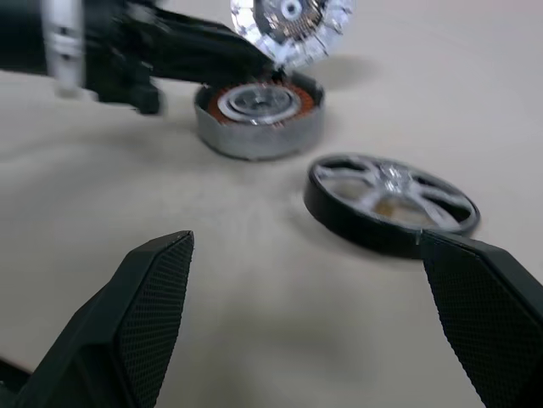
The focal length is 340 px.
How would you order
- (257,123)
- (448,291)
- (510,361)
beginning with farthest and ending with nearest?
(257,123), (448,291), (510,361)

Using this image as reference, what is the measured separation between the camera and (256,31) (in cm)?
23.9

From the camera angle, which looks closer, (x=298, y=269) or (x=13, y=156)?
(x=298, y=269)

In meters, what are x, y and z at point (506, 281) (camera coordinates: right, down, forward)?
(0.048, 0.015, 0.066)

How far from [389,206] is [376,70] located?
0.21 metres

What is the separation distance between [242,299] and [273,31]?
0.19 m

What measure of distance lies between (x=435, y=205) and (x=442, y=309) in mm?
83

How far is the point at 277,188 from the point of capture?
20.1 cm

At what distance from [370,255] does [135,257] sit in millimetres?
119

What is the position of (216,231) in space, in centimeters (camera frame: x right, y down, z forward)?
(-2.7, 1.4, 17.6)

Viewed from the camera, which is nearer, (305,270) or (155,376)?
(155,376)

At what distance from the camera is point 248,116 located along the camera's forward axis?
0.22m

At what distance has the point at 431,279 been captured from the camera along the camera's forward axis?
9.6 cm

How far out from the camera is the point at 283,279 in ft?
0.50

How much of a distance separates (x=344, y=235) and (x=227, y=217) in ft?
0.23

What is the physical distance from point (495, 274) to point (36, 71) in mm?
201

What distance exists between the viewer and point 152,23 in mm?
162

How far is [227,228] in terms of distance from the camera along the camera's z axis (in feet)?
0.58

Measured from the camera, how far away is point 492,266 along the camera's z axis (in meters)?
0.07

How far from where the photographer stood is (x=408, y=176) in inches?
6.70

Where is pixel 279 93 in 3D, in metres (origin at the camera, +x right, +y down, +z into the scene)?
(0.008, -0.080, 0.238)

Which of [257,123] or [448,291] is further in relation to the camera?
[257,123]

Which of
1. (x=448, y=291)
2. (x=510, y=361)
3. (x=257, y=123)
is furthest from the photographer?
(x=257, y=123)
